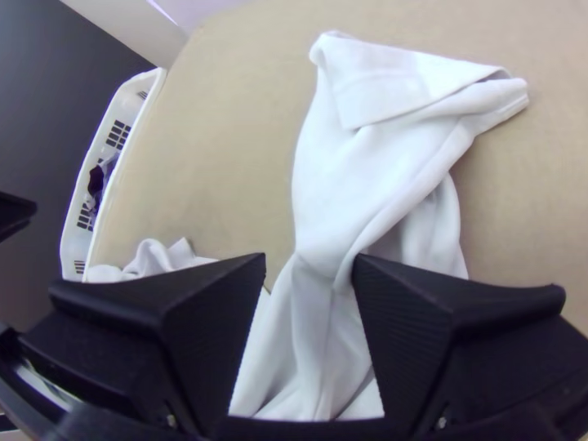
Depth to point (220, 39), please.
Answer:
~36.3 centimetres
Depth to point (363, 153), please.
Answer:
~12.9 centimetres
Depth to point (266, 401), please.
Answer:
~13.9 centimetres
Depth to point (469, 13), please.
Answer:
~16.0 centimetres
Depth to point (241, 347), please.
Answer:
~8.6 centimetres
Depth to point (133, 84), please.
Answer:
~57.2 centimetres
